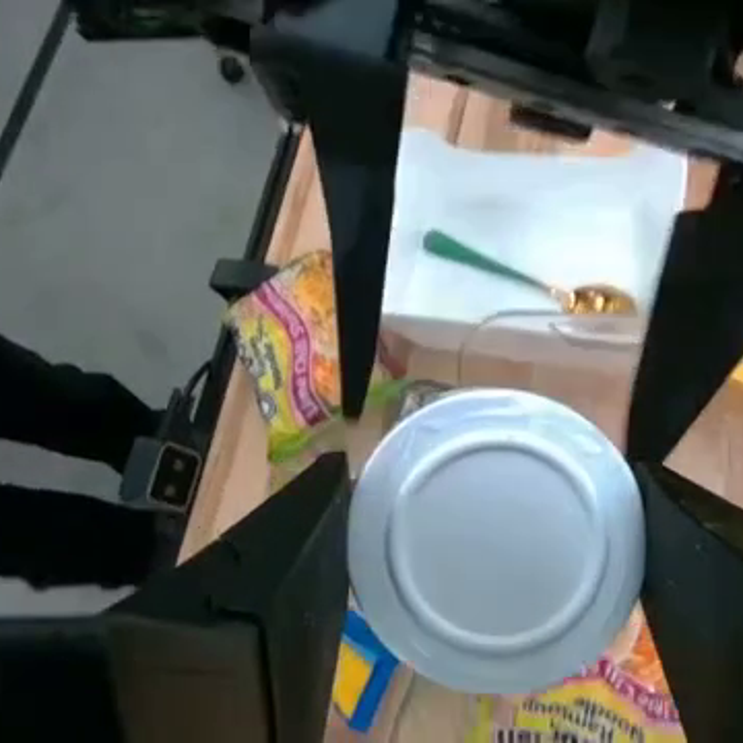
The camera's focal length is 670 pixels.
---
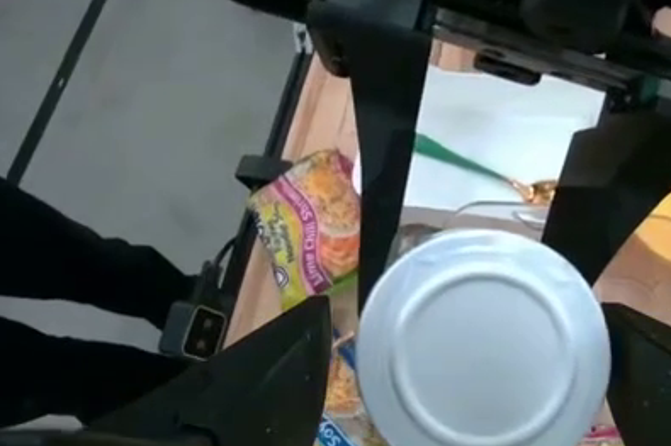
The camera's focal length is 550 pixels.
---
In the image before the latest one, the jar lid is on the right.
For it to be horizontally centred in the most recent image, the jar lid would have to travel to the left.
